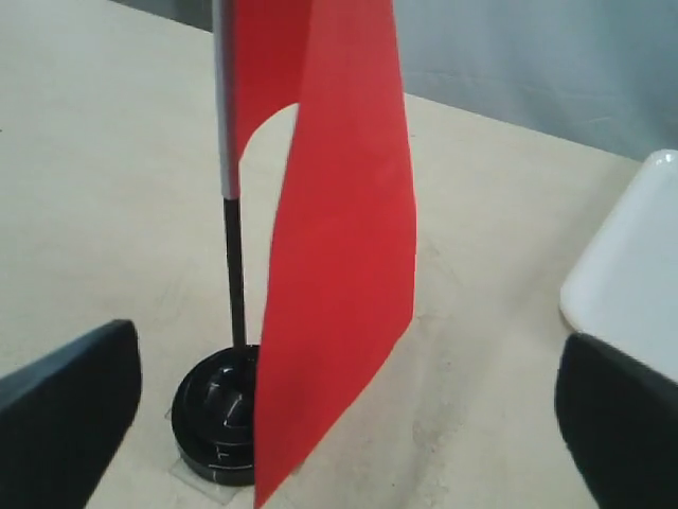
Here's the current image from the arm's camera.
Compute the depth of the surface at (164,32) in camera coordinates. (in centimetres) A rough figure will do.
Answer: 62 centimetres
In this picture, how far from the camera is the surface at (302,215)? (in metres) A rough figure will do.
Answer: 0.13 metres
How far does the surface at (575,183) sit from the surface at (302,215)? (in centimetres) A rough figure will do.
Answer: 36 centimetres
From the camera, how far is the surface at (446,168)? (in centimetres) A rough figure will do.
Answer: 43 centimetres
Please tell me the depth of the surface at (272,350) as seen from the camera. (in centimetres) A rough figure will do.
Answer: 14 centimetres
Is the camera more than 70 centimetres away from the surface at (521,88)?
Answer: yes
